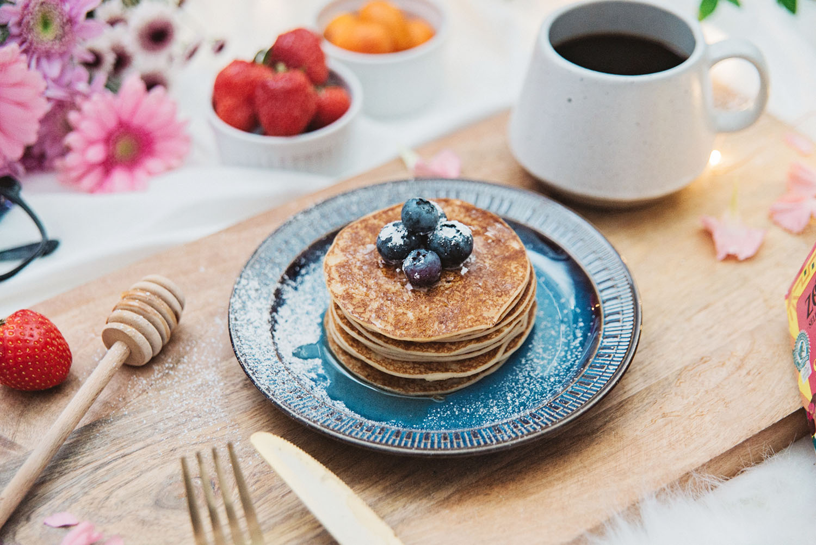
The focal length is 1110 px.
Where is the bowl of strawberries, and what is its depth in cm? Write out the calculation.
Location: (285, 107)
Edges: (211, 125), (362, 89)
Apparent span = √((362 - 211)² + (125 - 89)²) = 155 px
True span ≈ 8.2 cm
Depth = focal length × true span / apparent span = 1110 × 8.2 / 155 = 58.7 cm
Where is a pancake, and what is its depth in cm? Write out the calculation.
Location: (430, 365)
Edges: (329, 337), (523, 341)
Apparent span = √((523 - 329)² + (341 - 337)²) = 194 px
True span ≈ 8.1 cm
Depth = focal length × true span / apparent span = 1110 × 8.1 / 194 = 46.3 cm
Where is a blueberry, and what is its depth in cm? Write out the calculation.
Location: (451, 243)
Edges: (442, 221), (459, 265)
Apparent span = √((459 - 442)² + (265 - 221)²) = 47 px
True span ≈ 2.0 cm
Depth = focal length × true span / apparent span = 1110 × 2.0 / 47 = 47.2 cm
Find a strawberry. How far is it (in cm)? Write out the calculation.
Location: (285, 103)
Edges: (269, 135), (301, 72)
Apparent span = √((301 - 269)² + (135 - 72)²) = 71 px
True span ≈ 3.7 cm
Depth = focal length × true span / apparent span = 1110 × 3.7 / 71 = 57.8 cm
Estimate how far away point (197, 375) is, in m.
0.481
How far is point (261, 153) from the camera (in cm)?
59.6
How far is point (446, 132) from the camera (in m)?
0.625
